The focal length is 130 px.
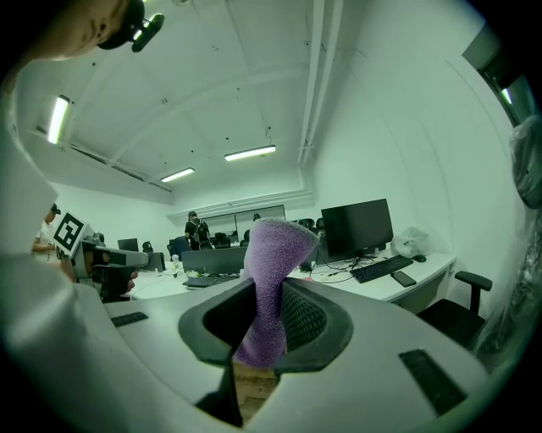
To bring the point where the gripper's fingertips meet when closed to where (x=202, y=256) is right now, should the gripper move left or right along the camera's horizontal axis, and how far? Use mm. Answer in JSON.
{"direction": "left", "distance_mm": 640}

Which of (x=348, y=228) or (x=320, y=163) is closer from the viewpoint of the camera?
(x=348, y=228)

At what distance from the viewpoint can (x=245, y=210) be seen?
446.2 cm

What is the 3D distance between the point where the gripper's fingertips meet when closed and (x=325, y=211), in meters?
0.926

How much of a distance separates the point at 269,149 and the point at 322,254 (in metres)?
2.467

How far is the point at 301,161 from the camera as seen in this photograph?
3510 mm

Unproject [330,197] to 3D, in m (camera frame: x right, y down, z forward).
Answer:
(1.393, -0.382, 2.705)

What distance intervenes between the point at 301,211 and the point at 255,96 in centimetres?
330.5

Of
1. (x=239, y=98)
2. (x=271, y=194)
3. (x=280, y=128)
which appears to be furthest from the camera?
(x=271, y=194)

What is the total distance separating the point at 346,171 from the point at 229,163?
10.902ft

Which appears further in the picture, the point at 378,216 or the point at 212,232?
the point at 212,232

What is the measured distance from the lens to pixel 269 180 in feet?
12.913

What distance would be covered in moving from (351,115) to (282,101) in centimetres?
139.1

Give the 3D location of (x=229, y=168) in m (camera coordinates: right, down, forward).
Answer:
(-1.337, -1.542, 4.077)

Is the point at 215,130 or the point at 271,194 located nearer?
the point at 215,130

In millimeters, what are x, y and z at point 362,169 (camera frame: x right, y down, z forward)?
(1224, -585, 1399)

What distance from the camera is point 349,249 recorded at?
0.862m

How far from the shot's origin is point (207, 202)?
426.3 centimetres

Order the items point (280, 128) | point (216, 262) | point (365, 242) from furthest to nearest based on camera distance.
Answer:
point (280, 128) > point (216, 262) > point (365, 242)

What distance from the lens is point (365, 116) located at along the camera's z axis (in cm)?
103.3

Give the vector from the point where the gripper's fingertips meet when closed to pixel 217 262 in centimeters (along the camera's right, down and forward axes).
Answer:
(-47.9, 40.3, 101.3)

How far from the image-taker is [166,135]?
2233 mm

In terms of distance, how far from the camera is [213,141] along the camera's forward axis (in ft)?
9.312

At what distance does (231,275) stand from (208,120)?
2.929 metres

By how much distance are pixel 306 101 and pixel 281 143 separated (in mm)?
1747

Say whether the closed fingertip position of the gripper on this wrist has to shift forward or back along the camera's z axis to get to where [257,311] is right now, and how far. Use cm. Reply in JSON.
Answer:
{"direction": "back", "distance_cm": 1.8}

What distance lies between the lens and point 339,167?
80.16 inches
